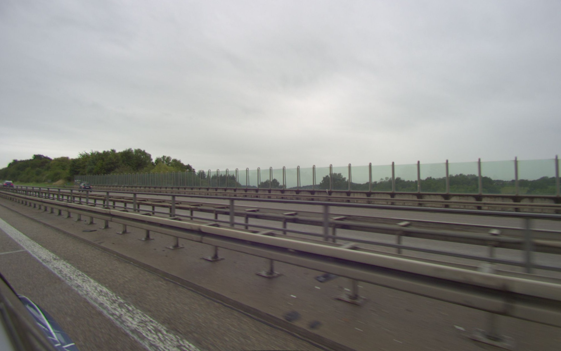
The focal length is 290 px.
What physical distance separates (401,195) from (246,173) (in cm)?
1890

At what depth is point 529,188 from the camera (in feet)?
61.0

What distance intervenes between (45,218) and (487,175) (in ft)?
82.7

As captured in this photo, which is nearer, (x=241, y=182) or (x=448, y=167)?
(x=448, y=167)

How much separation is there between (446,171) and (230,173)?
2537 cm

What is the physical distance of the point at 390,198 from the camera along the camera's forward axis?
24.2 m

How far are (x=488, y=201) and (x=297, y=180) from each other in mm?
16618

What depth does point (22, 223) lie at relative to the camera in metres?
10.7

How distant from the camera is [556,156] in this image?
17.8 meters

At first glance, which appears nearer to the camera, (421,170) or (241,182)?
(421,170)

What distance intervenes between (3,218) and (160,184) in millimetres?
39079

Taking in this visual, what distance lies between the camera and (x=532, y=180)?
18.5 m

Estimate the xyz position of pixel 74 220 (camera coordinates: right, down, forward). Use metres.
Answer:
(-7.13, 1.59, 10.28)

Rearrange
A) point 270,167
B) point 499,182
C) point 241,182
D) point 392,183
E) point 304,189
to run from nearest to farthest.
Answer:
1. point 499,182
2. point 392,183
3. point 304,189
4. point 270,167
5. point 241,182

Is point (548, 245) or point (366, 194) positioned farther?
point (366, 194)

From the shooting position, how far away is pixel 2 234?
27.2ft

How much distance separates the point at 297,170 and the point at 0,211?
23095 millimetres

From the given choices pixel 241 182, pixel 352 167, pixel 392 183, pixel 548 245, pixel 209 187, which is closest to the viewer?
pixel 548 245

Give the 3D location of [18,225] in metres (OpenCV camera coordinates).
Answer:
(-9.06, 1.72, 10.27)

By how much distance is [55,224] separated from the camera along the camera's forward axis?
31.4 ft

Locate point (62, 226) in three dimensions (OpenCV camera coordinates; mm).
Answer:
(-6737, 1591, 9172)

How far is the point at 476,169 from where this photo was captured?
20.5 meters

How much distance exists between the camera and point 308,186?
98.7 feet
